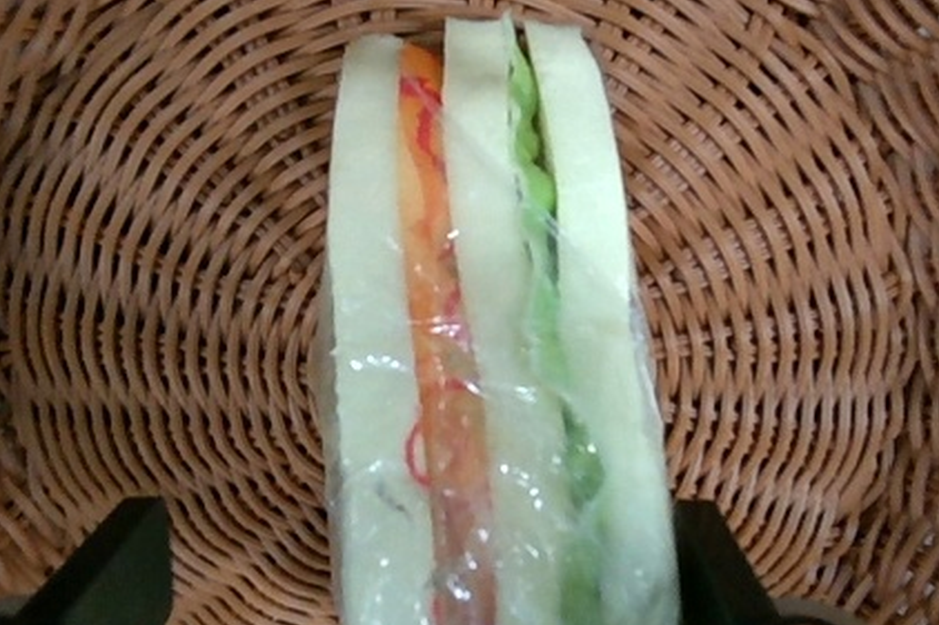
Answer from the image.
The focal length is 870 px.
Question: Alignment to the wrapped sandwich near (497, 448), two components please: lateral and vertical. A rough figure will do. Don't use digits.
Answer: Right one centimetre / up three centimetres.

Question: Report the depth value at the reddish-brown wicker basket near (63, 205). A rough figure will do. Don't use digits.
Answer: Twenty centimetres.

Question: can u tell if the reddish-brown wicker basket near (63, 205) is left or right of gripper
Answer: Left.

